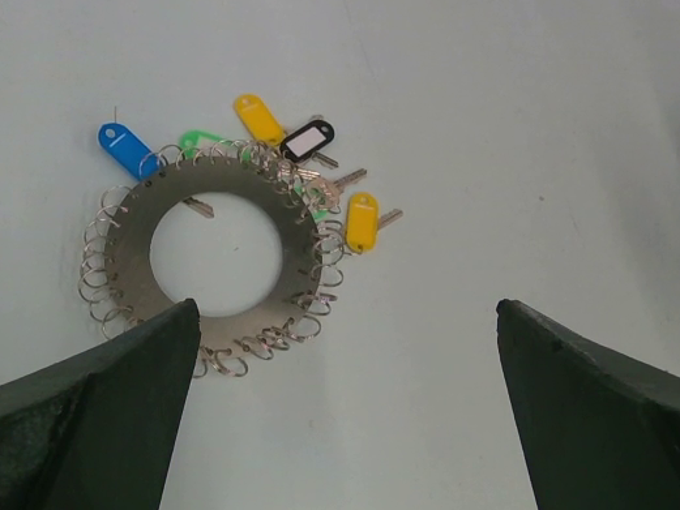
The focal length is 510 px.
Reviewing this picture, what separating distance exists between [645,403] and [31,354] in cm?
31.3

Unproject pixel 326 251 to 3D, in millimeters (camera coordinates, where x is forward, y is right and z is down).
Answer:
(355, -9, -3)

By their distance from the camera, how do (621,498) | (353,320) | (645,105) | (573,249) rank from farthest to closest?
(645,105) > (573,249) > (353,320) > (621,498)

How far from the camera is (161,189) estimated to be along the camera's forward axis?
0.338 m

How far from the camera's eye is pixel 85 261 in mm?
315

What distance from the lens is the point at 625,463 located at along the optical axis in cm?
8.0

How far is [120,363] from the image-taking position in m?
0.101

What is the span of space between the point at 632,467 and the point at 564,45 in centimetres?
51.4

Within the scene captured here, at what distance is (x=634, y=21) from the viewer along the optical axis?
0.537 m

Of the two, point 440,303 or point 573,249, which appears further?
point 573,249

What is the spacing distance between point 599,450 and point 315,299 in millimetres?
247

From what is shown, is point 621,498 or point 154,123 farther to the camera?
point 154,123

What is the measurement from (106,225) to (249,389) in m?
0.139

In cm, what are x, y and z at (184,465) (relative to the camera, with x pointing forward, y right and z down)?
(29.6, -9.0, 12.2)

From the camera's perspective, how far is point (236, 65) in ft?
1.282

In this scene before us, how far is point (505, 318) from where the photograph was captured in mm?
143

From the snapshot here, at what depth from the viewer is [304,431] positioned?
0.319m

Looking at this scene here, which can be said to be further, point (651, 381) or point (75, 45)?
point (75, 45)

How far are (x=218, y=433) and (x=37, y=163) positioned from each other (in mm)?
207

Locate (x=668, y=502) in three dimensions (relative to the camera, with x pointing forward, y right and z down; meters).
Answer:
(0.069, 0.046, 0.034)

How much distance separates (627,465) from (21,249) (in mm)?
333

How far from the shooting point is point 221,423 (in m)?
0.308

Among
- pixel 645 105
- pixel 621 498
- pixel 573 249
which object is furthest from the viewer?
pixel 645 105
